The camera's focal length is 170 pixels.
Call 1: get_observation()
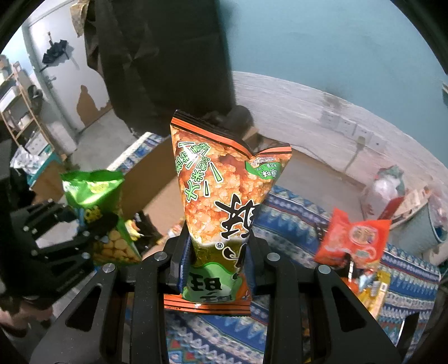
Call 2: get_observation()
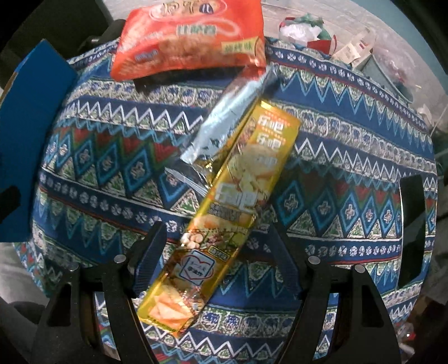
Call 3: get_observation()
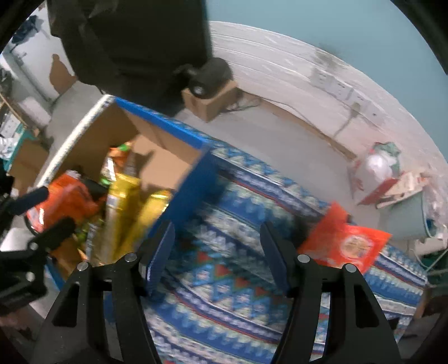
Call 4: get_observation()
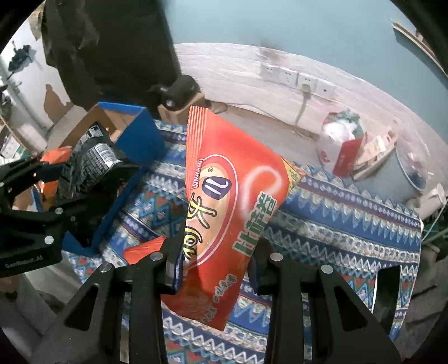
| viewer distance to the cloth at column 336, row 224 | 9.6 inches |
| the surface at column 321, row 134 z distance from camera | 22.1 inches |
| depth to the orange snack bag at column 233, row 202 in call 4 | 3.4 inches |
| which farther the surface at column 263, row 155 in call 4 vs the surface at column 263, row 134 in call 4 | the surface at column 263, row 134 in call 4 |
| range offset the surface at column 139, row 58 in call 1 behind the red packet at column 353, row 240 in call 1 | 9.6 inches |
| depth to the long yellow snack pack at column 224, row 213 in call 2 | 4.4 inches |
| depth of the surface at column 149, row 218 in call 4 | 10.9 inches |
